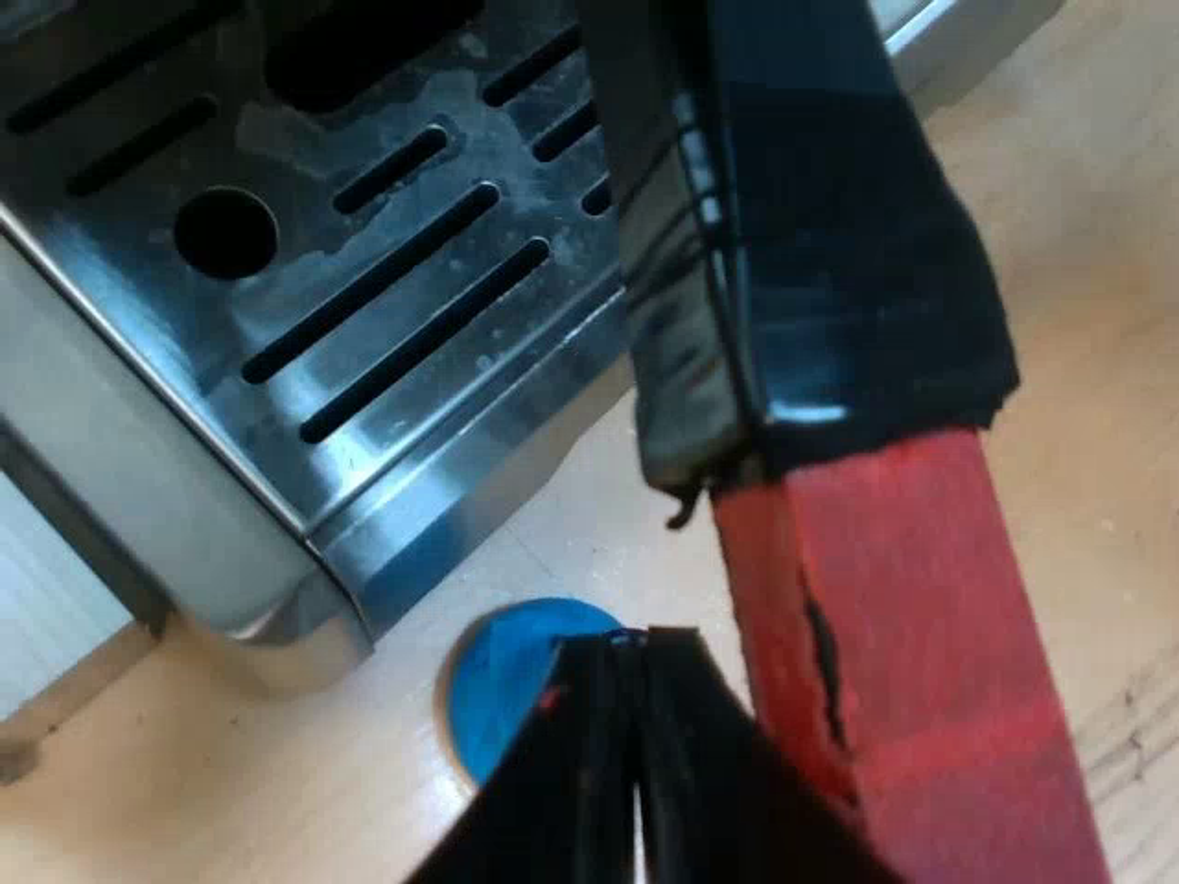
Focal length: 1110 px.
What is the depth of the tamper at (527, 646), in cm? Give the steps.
True span ≈ 4.2 cm
Edges: (449, 735), (570, 599)
Apparent span = √((570 − 449)² + (735 − 599)²) = 182 px
Distance = focal length × true span ÷ apparent span = 1110 × 4.2 ÷ 182 = 25.6 cm
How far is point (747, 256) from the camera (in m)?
0.10
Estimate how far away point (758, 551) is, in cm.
9.9
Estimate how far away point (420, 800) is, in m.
0.26
